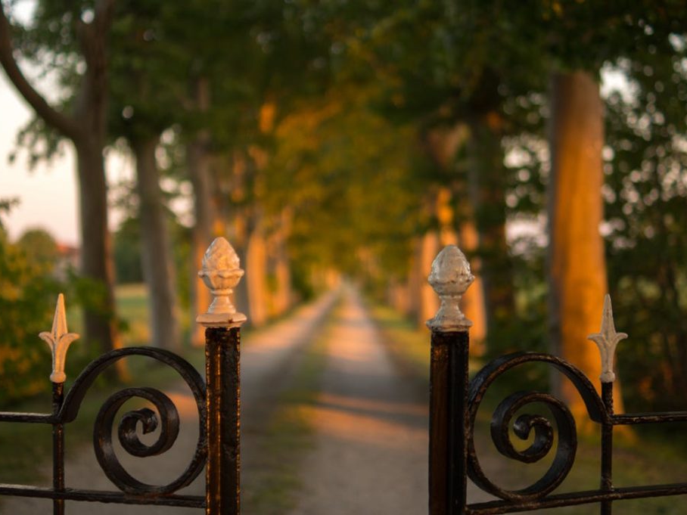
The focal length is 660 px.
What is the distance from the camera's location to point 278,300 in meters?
35.1

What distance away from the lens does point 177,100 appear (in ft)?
55.3

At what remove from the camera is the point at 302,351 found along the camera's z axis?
61.2ft

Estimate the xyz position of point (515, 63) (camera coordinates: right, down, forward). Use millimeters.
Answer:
(2870, -3231, 11019)

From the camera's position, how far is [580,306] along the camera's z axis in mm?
8751

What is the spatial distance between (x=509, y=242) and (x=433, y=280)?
9.90 m

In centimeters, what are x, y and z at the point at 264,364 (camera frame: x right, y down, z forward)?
(-188, 256, 1559)

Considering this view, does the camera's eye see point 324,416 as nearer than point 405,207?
Yes

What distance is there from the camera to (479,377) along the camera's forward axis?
270 centimetres

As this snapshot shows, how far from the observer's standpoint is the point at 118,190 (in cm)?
1899

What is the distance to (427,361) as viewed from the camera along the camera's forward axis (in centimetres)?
1668

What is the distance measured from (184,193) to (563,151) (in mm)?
17944

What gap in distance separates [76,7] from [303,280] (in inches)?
1449

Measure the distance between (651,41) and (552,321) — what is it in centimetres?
407

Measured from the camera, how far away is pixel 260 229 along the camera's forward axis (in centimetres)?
2913

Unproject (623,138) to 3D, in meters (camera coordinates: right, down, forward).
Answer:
(4.10, -1.75, 9.72)

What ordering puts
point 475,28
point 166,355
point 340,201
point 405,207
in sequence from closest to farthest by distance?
1. point 166,355
2. point 475,28
3. point 405,207
4. point 340,201

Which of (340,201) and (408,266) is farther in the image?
(340,201)

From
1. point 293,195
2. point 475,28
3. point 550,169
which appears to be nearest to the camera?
point 475,28

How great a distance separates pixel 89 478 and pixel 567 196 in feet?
22.3

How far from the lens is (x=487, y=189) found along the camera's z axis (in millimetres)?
14189

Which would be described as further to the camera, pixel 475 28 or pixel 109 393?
pixel 109 393

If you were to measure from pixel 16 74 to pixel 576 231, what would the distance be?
7.91 meters
